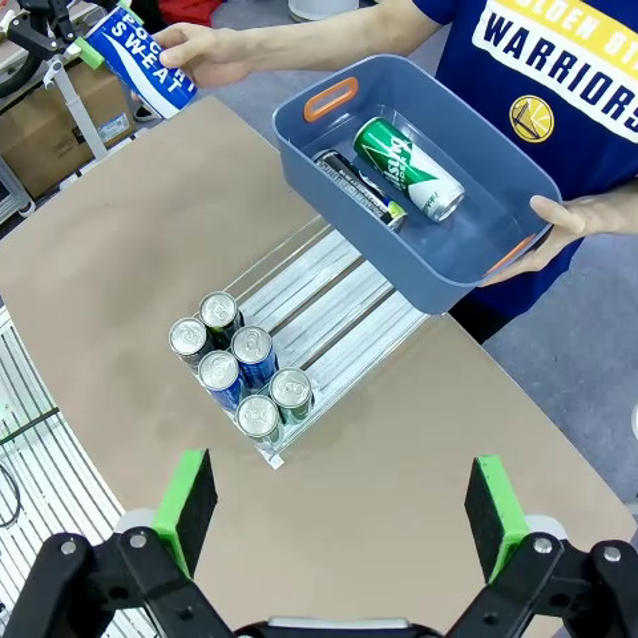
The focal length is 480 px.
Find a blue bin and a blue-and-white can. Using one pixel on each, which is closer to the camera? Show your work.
Blue bin: at (483, 238), depth ≈ 53.0 cm
Blue-and-white can: at (251, 348), depth ≈ 59.4 cm
Comparison: 53.0 < 59.4
Answer: blue bin
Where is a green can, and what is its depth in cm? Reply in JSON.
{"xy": [382, 145], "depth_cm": 51.0}
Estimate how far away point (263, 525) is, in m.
0.654
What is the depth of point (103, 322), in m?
0.749
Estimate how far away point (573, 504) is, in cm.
67.4
